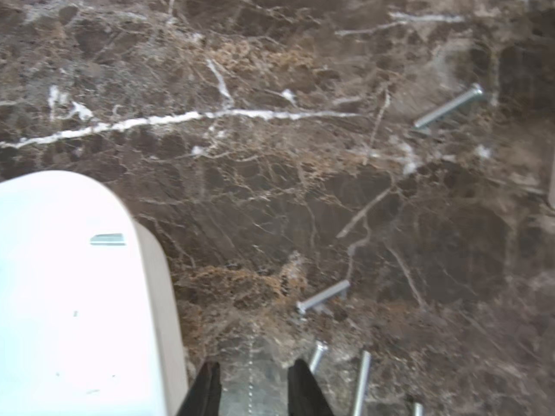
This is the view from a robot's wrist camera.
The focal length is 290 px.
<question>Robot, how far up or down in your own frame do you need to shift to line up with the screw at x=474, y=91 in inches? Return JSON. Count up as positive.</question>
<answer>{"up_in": 2.8}</answer>
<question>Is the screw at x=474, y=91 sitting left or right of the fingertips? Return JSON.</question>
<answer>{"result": "right"}</answer>
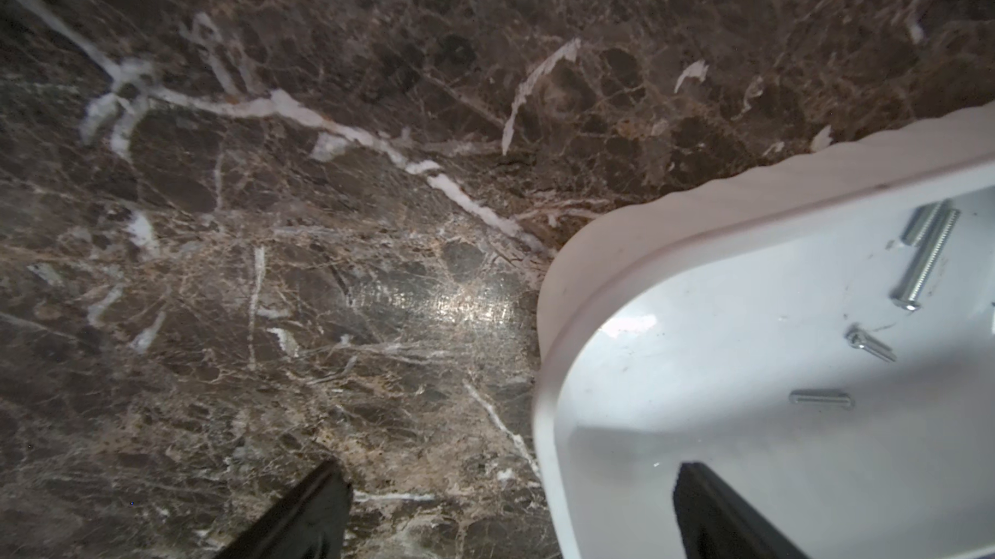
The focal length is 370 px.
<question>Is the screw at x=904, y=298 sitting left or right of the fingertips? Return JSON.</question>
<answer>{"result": "right"}</answer>
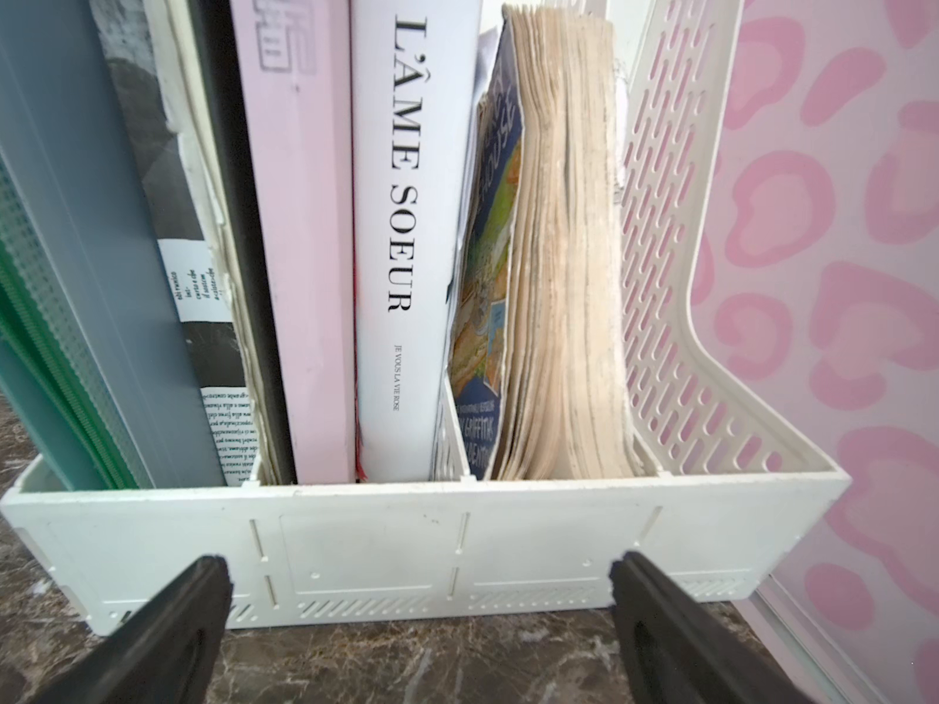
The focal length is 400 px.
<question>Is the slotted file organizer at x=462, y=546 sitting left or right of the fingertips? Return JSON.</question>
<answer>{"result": "right"}</answer>
